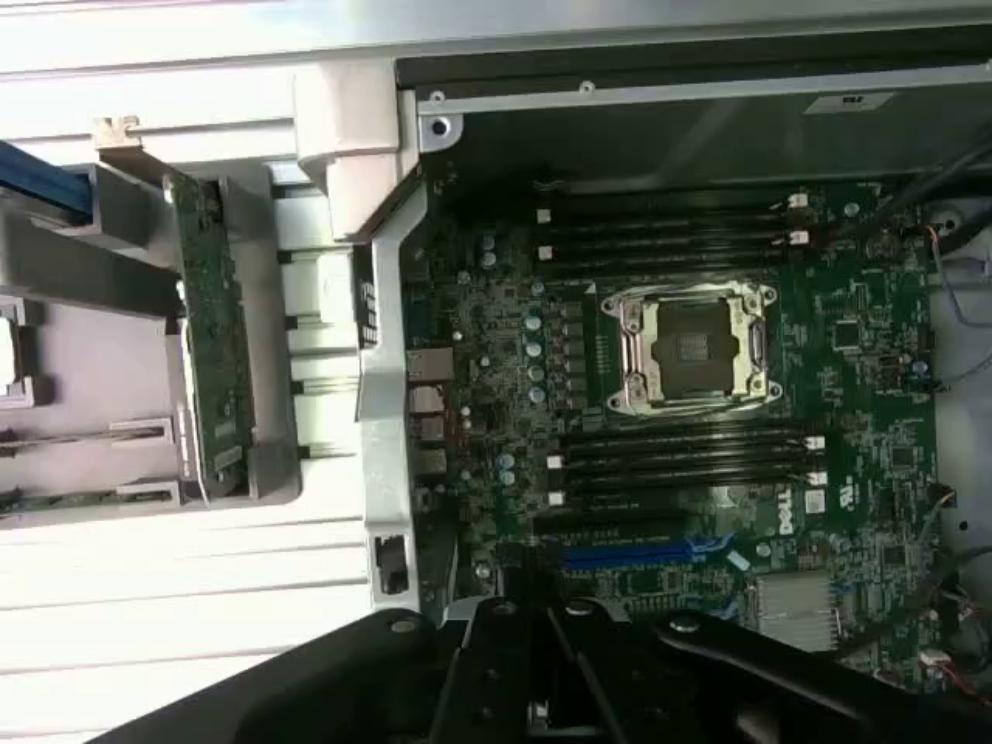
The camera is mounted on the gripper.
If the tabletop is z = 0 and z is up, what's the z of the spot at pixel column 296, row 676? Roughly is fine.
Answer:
~28 cm
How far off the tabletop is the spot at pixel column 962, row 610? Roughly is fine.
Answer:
~0 cm
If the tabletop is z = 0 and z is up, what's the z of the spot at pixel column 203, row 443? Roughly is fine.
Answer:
~8 cm
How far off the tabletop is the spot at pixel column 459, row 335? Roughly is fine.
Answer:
~2 cm
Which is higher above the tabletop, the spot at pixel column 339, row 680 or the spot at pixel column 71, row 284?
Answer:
the spot at pixel column 339, row 680
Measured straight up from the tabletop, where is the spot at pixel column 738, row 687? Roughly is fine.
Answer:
~27 cm
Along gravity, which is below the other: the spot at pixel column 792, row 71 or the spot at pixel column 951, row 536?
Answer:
the spot at pixel column 951, row 536
